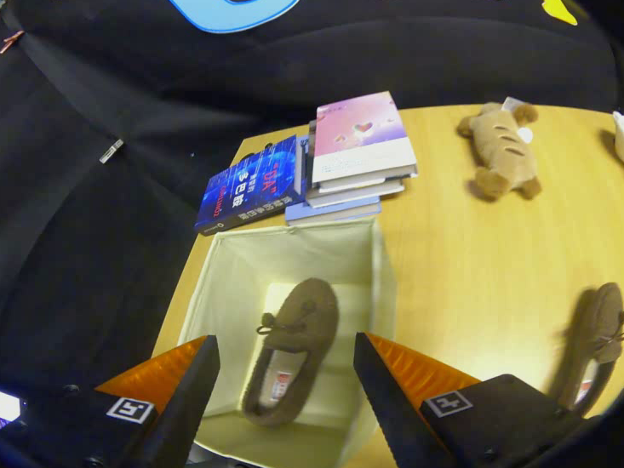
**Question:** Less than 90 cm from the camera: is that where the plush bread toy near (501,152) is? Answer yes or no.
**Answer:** yes

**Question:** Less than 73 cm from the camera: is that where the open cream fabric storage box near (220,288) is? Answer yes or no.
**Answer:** yes

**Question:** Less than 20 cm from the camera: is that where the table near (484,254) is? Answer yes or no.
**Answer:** no

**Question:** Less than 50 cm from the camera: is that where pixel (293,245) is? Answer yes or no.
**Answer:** yes

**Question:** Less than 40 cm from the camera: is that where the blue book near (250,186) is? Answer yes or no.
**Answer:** no

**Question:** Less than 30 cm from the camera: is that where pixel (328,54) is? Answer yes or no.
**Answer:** no

